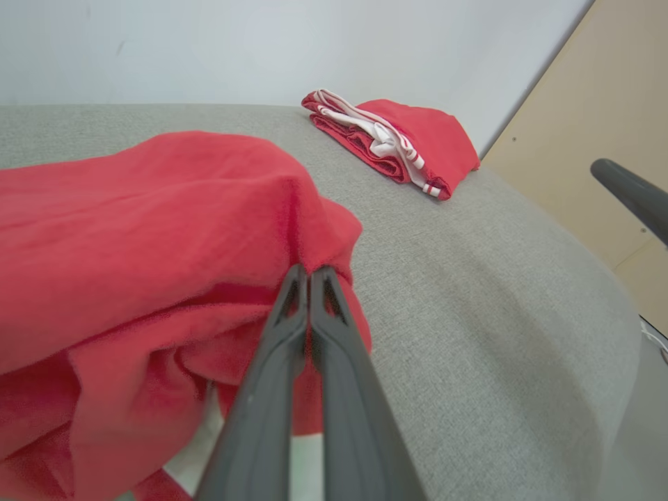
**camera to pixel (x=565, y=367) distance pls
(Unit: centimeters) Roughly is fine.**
About 28 centimeters.

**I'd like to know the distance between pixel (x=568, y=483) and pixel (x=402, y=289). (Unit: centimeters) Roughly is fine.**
About 15 centimeters apart.

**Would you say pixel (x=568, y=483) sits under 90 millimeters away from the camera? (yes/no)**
no

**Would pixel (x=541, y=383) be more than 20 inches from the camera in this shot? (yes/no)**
no

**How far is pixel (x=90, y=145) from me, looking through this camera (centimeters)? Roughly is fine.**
Roughly 22 centimeters.

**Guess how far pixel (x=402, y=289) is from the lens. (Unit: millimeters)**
Maybe 254 millimeters.

